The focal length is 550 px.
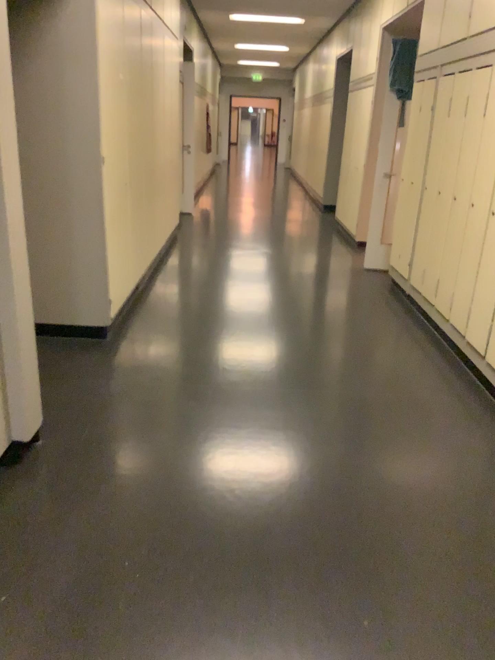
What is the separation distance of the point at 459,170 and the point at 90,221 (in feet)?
7.88

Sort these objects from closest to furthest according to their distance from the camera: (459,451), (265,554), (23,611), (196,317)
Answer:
(23,611) < (265,554) < (459,451) < (196,317)

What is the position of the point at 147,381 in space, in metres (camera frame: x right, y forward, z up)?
(-0.56, 3.09, -0.33)

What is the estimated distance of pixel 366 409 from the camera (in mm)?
2895

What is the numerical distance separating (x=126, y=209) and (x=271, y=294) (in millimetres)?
1395

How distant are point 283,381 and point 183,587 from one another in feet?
5.18

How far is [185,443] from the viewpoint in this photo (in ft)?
8.30

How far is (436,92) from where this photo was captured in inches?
162

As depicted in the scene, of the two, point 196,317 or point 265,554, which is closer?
point 265,554

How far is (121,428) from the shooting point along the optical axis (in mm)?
2619

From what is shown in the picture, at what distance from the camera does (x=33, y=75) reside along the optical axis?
310 cm

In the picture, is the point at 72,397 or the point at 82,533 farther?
the point at 72,397

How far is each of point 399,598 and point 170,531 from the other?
2.64ft

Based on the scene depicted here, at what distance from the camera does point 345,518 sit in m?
2.09

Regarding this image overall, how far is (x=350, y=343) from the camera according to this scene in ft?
12.3

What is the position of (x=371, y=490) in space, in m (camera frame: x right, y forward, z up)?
(0.51, 2.25, -0.68)

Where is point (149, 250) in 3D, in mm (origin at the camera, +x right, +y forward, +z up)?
(-863, 4895, 647)

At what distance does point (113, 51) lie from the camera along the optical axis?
11.4 ft

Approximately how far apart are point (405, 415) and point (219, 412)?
96 cm

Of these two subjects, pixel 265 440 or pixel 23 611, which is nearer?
pixel 23 611

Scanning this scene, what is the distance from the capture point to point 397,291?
4.98 metres

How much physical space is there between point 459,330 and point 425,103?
1.95 metres

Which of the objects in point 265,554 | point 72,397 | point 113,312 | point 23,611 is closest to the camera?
point 23,611
